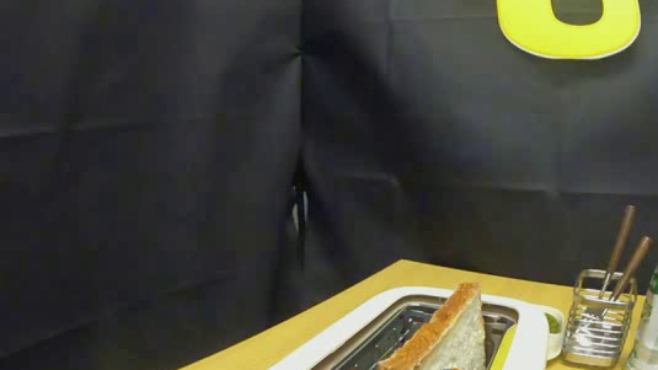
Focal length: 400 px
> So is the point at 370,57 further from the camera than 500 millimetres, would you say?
Yes
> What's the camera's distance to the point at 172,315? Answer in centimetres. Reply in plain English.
Along the camera's viewing axis, the point at 172,315 is 74.2 centimetres out.
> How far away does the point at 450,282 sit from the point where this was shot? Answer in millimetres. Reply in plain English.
The point at 450,282 has a depth from the camera of 694 millimetres.
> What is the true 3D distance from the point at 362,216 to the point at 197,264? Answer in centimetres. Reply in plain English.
The estimated distance from the point at 197,264 to the point at 362,216 is 37.7 centimetres.
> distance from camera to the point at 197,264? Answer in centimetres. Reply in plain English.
The camera is separated from the point at 197,264 by 78.6 centimetres.
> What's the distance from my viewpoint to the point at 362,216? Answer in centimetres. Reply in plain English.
Relative to the camera, the point at 362,216 sits at a depth of 89.0 centimetres.
